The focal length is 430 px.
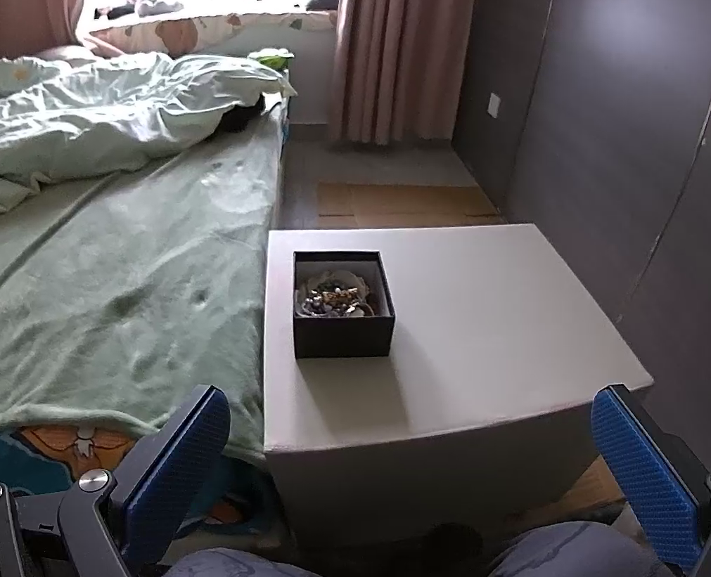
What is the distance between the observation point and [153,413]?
1.244 ft

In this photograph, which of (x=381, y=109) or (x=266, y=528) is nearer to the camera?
(x=266, y=528)

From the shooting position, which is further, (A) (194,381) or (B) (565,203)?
(B) (565,203)

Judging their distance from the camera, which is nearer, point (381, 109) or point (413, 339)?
point (413, 339)

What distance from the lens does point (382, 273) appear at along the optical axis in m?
0.480

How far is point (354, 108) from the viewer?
1.782 metres

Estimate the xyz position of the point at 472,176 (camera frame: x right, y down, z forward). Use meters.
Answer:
(0.507, -0.490, 1.806)

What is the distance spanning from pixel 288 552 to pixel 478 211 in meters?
1.386

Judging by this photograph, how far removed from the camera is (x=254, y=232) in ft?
2.094

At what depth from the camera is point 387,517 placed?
1.645ft

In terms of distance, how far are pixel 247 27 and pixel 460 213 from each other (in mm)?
1227

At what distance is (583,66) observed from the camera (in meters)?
0.944

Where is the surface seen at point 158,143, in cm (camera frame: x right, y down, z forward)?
(-41.2, -28.8, 79.0)

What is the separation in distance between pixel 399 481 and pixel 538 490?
0.885ft

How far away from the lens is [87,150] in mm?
723

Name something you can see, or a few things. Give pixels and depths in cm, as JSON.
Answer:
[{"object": "green sheet", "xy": [53, 293], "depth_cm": 48.8}, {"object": "low grey table", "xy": [475, 328], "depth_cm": 49.6}, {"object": "small black open box", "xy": [343, 303], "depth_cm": 46.3}]

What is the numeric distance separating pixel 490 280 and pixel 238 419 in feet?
1.204

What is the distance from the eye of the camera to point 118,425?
1.184 ft
